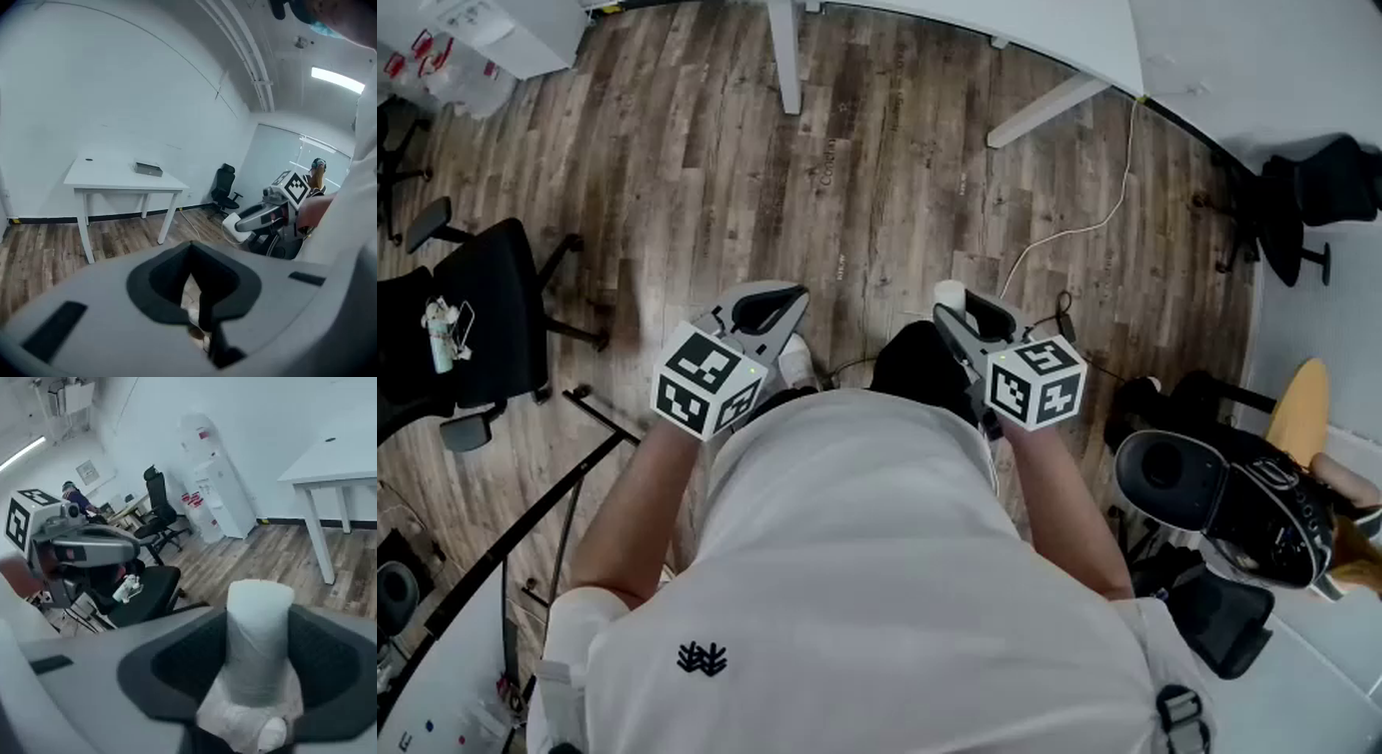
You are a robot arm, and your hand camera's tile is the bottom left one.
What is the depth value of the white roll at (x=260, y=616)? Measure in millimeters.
106 mm
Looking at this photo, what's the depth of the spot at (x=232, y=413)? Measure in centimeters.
96.6 cm
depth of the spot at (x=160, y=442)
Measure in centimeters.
184.3 cm
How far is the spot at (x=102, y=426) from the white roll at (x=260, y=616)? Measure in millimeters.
3918 mm
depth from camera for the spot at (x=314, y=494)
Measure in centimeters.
94.6 cm
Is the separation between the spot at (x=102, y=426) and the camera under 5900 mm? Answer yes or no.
yes
